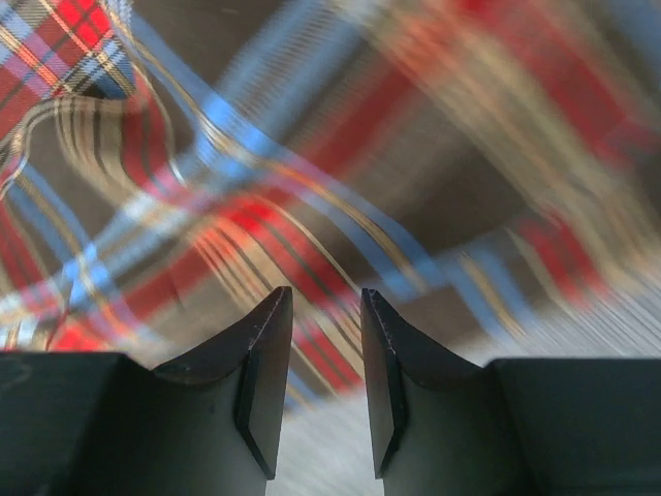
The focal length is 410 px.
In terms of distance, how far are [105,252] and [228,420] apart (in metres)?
0.159

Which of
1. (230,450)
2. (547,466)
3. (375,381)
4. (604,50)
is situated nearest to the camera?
(547,466)

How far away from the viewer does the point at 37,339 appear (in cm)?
21.4

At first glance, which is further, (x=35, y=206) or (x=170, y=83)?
(x=35, y=206)

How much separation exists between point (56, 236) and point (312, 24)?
15.2 cm

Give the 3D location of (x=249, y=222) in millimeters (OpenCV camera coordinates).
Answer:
(-36, -11, 178)

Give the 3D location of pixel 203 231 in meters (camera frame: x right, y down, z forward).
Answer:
(-0.057, -0.007, 0.179)

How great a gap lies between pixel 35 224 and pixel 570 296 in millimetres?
244

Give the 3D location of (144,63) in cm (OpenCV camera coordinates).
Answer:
(-7.1, -6.9, 15.1)

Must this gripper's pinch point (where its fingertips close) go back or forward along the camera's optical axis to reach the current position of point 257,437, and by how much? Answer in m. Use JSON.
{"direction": "back", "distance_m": 0.069}

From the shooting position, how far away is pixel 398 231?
0.548ft

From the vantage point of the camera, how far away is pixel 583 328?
0.182 meters

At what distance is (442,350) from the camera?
3.44 inches

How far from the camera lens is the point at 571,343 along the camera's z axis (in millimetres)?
188

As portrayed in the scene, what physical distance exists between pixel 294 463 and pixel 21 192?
22.6cm

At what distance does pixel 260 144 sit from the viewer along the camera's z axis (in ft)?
0.519

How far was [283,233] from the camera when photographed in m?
0.178

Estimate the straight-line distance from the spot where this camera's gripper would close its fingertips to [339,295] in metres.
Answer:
0.041

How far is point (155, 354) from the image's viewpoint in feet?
0.673

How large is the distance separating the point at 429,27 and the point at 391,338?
0.331 ft

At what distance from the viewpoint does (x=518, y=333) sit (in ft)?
0.612

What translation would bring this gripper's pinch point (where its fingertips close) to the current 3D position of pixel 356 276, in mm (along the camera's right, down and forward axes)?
(14, -5, 32)

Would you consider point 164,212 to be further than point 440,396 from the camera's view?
Yes

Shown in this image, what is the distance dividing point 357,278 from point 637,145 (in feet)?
0.376

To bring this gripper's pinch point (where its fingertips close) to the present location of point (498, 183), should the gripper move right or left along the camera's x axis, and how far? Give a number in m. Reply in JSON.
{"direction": "right", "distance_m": 0.065}

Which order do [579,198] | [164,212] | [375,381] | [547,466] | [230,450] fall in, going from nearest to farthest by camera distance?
[547,466] < [230,450] < [375,381] < [579,198] < [164,212]

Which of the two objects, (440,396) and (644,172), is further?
(644,172)
